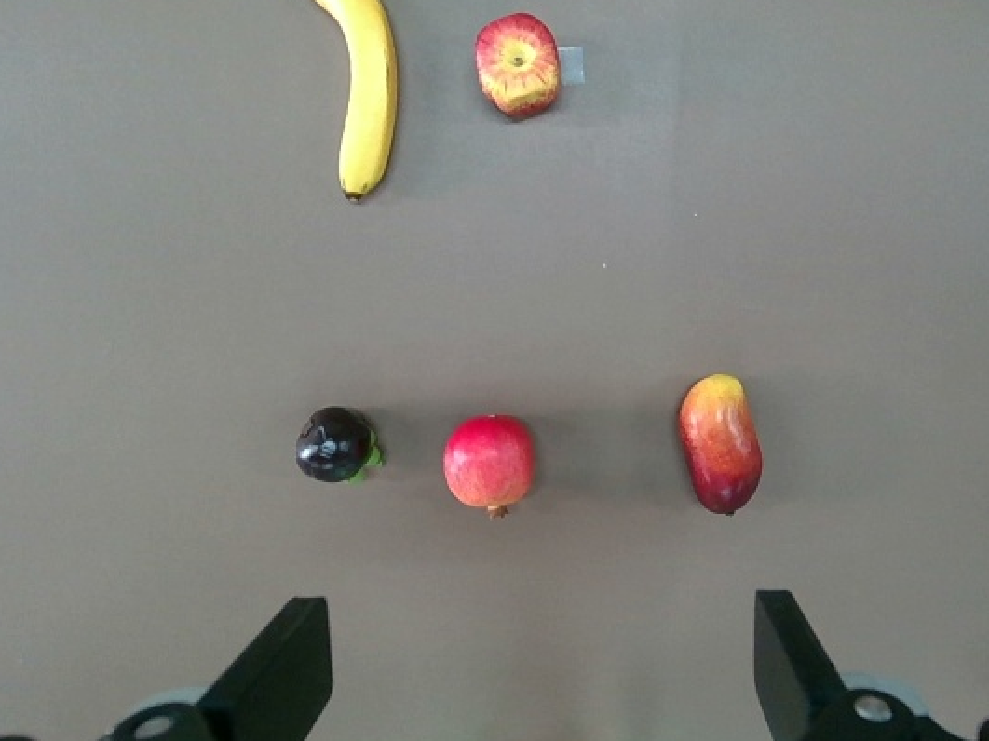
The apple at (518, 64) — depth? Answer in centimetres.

54.1 centimetres

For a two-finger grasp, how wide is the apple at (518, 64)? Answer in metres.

0.060 metres

